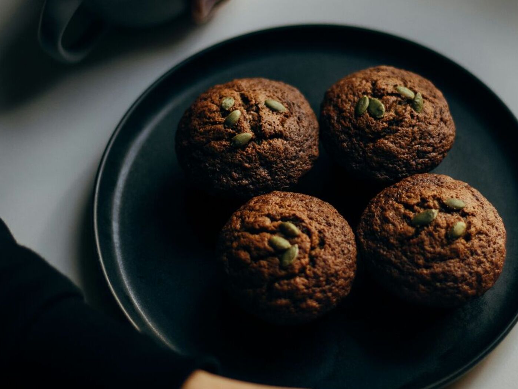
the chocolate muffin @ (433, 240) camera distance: 34.2 centimetres
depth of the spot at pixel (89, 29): 42.0 centimetres
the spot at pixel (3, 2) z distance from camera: 43.8 centimetres
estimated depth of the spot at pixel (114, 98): 42.9 centimetres
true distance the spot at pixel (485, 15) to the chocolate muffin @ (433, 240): 18.4 centimetres
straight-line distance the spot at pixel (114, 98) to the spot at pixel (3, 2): 9.2 centimetres
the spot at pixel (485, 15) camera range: 45.7 centimetres
